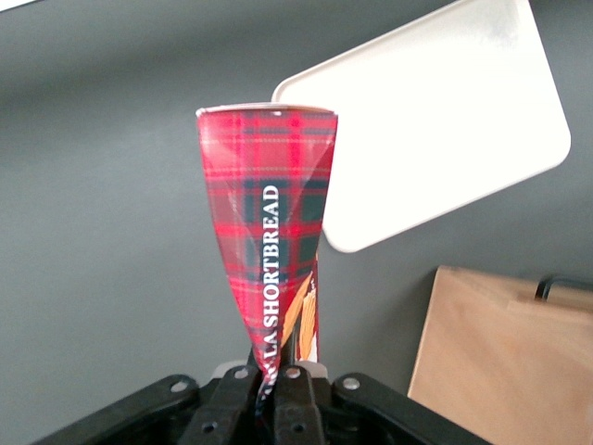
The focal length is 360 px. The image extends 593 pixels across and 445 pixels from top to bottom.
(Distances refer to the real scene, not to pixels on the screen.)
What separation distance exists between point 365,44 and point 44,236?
0.556m

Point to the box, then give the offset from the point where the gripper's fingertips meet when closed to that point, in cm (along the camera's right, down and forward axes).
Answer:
(269, 232), offset (0.3, -5.1, -5.5)

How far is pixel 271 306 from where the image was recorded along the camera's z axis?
4.43 inches

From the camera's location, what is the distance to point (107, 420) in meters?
0.093

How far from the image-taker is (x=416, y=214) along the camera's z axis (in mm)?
536

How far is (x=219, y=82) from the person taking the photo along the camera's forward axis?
510 millimetres

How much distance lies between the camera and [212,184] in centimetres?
10.9

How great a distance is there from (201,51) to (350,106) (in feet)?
0.736

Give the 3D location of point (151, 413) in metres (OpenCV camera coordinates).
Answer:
(-0.040, 0.051, 0.097)

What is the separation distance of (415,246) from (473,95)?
23.1 centimetres

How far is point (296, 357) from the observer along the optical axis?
0.135 metres

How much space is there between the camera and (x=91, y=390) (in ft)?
1.934

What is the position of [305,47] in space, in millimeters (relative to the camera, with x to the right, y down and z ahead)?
(8, -252, 502)

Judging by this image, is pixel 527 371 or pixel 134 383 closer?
pixel 527 371

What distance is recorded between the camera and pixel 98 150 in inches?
20.74

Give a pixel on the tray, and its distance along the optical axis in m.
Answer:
[435,120], 0.515 m

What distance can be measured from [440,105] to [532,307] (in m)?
0.315

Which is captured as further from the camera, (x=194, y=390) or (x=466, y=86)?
(x=466, y=86)
